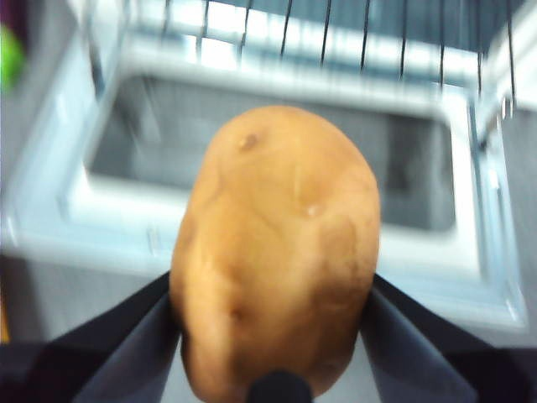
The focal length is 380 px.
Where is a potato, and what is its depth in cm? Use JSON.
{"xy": [278, 252], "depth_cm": 8.1}
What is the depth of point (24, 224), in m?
0.255
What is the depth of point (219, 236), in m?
0.083
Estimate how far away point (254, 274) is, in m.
0.080
